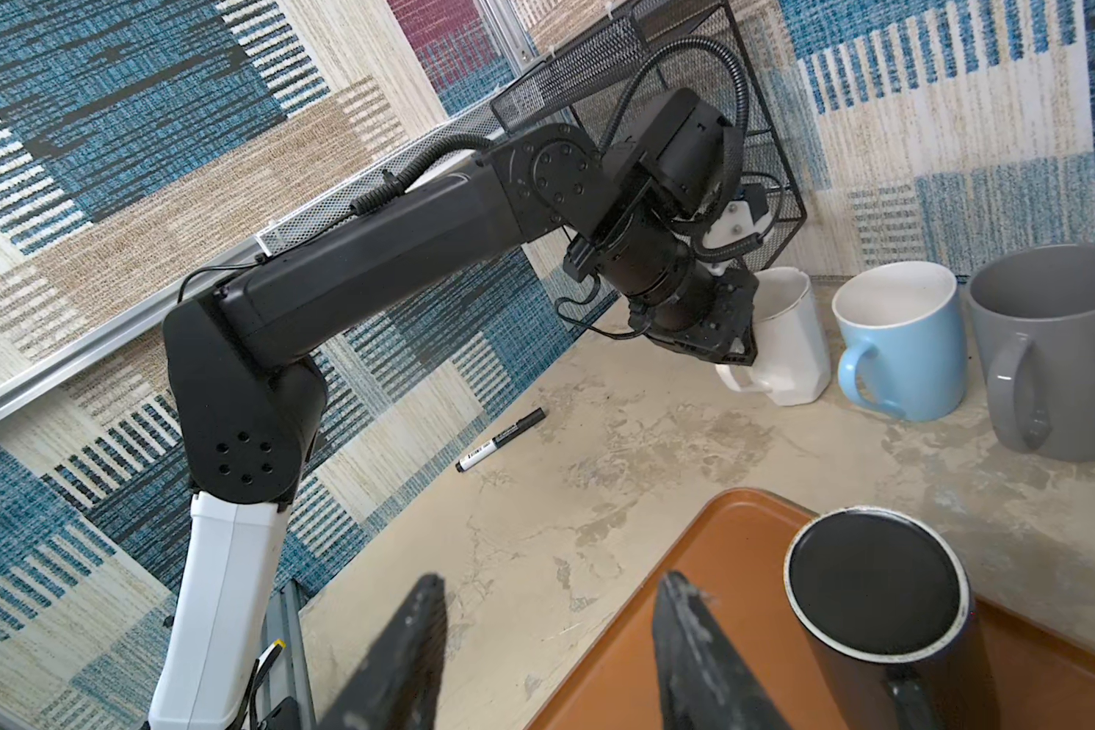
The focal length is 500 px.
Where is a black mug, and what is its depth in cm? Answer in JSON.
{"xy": [875, 574], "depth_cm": 24.8}
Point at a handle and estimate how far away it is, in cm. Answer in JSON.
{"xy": [1007, 378], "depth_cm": 29.6}
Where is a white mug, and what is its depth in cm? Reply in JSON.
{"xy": [791, 372], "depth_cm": 46.1}
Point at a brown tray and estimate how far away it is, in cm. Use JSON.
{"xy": [1080, 715], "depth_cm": 24.2}
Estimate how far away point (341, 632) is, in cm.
57.7
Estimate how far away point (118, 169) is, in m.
0.593
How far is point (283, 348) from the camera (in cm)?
31.0
